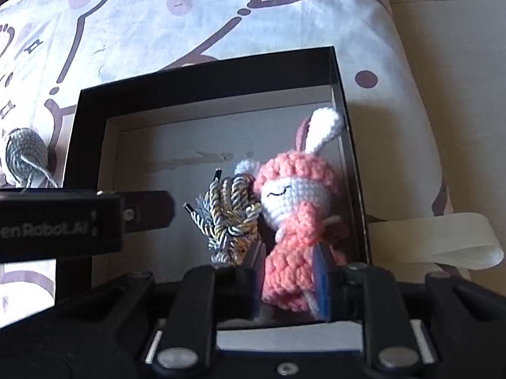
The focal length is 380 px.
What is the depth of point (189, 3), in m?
0.387
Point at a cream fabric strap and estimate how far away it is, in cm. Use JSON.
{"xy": [464, 240], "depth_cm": 24.2}
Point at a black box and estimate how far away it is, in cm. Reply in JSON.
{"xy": [157, 131], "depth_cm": 31.2}
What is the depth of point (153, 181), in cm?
29.4
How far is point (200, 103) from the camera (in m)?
0.295
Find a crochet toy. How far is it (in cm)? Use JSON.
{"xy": [228, 213], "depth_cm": 23.8}
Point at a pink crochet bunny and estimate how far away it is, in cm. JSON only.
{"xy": [296, 185], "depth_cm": 22.6}
